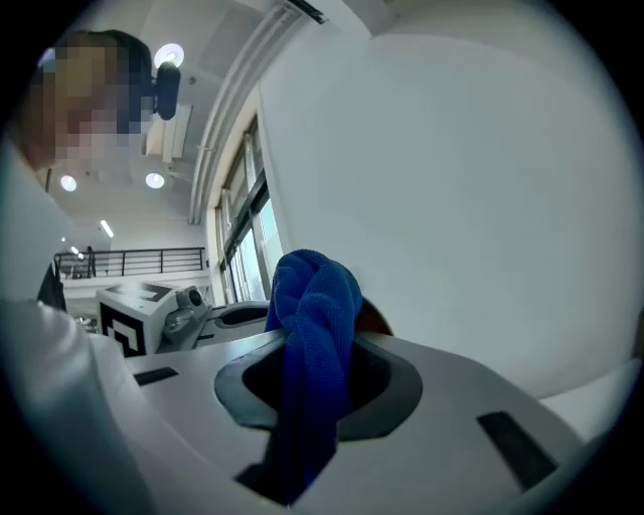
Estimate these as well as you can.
camera range to the blue cloth at [313, 323]: 0.08 m
est. distance pixel [192, 211] to the blue cloth at [313, 323]: 5.69 m
pixel [192, 211] observed depth: 3.83 m
measured distance pixel [383, 277] to pixel [216, 297]: 3.97 m
closest to lens, pixel [383, 277] or pixel [255, 271]: pixel [383, 277]
